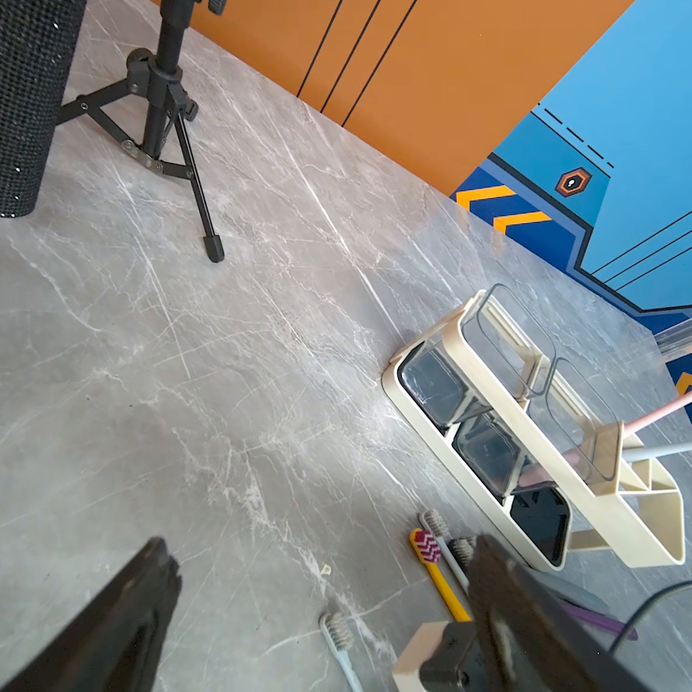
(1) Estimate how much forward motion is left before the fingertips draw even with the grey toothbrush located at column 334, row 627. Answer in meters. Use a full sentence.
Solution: Ignoring sideways offset, the grey toothbrush located at column 334, row 627 is ahead of the fingertips along the tool axis by 0.085 meters.
